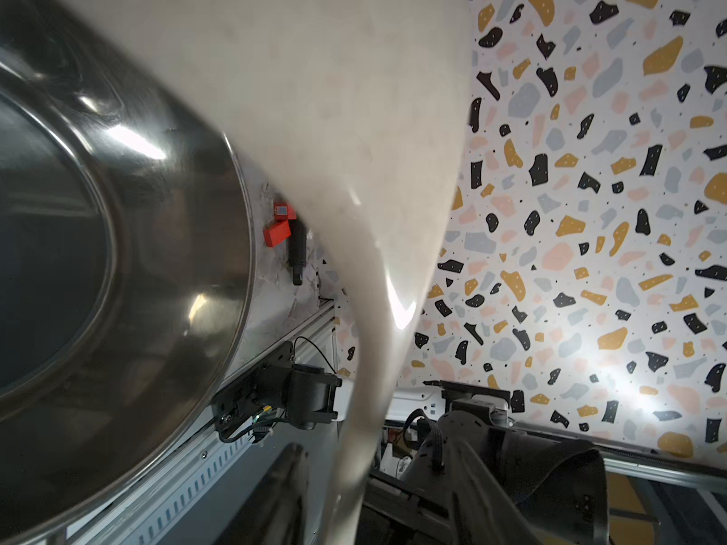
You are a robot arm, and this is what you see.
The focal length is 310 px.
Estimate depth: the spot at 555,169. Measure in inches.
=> approximately 24.2 inches
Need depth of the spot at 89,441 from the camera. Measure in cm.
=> approximately 21.1 centimeters
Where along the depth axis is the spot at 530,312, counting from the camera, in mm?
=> approximately 674 millimeters
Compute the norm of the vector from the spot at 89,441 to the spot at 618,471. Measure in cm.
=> approximately 90.0 centimeters
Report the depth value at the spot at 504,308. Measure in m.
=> approximately 0.692 meters
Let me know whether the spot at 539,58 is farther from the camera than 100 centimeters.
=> no
